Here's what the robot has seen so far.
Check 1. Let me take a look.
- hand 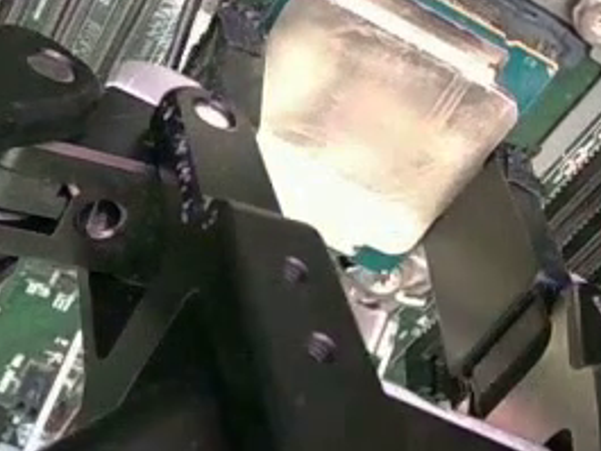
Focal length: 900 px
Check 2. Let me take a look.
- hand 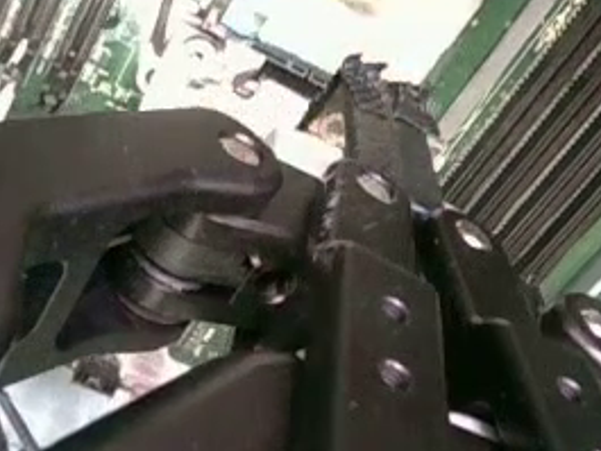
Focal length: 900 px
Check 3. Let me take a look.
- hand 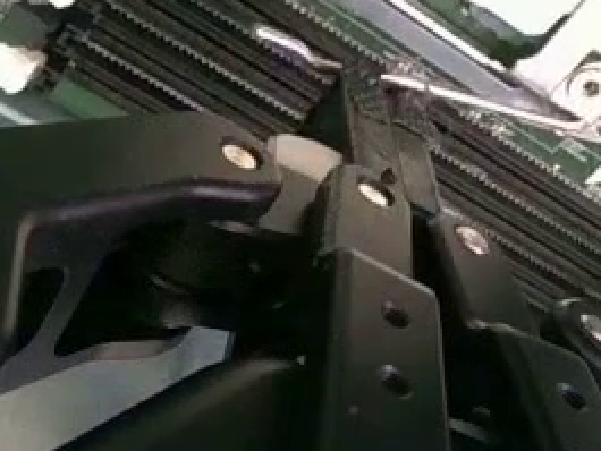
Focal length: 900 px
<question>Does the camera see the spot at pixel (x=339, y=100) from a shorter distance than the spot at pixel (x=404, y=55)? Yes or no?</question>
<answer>Yes</answer>
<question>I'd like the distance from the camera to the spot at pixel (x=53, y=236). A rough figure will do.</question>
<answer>Close to 9 cm.</answer>
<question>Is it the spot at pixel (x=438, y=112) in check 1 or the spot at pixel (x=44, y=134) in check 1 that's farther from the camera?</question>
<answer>The farther one is the spot at pixel (x=438, y=112) in check 1.</answer>
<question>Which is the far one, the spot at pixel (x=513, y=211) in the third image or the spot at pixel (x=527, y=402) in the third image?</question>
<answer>The spot at pixel (x=513, y=211) in the third image is further.</answer>
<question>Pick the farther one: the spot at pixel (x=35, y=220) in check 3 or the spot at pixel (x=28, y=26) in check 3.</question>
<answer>It's the spot at pixel (x=28, y=26) in check 3.</answer>
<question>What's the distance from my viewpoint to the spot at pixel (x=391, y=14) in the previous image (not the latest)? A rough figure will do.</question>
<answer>18 cm.</answer>
